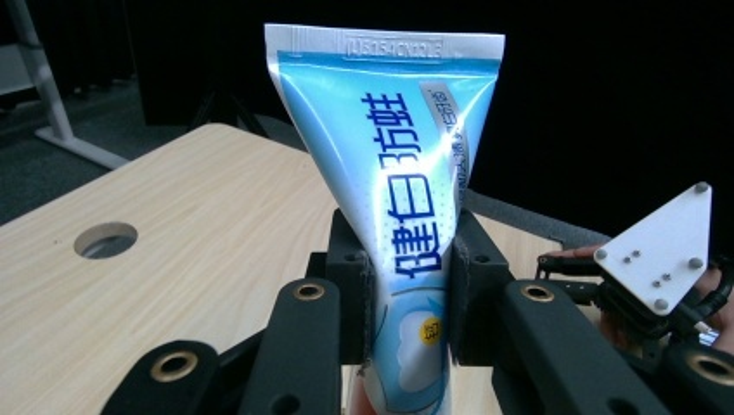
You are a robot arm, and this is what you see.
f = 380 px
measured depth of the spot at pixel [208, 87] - 137 centimeters.
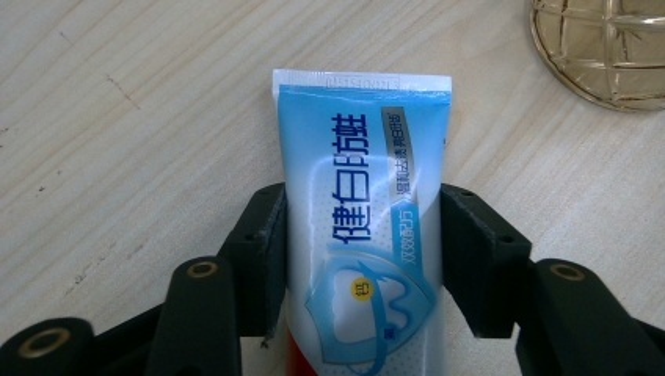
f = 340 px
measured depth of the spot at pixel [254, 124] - 12 centimeters.
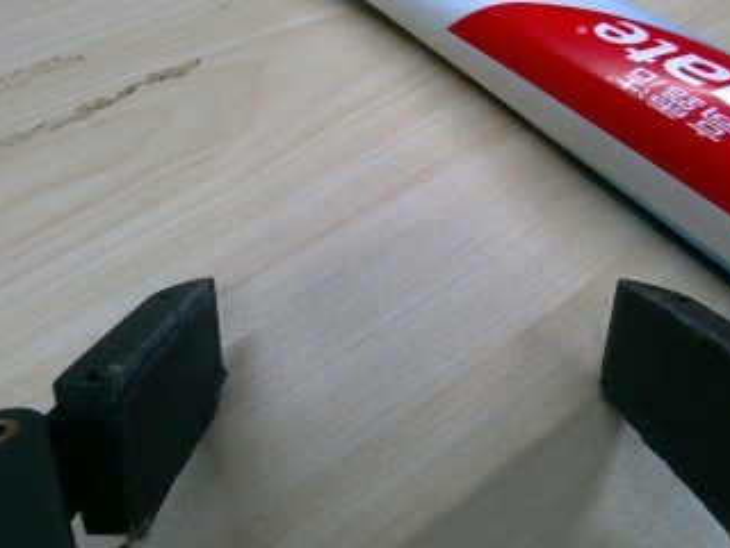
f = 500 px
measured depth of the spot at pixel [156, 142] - 13 centimeters.
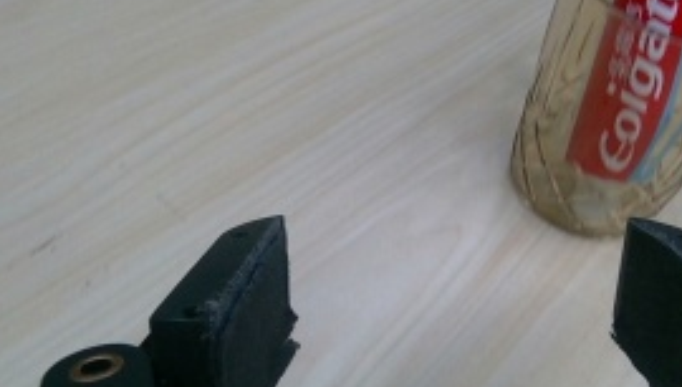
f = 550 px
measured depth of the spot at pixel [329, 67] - 29 centimeters.
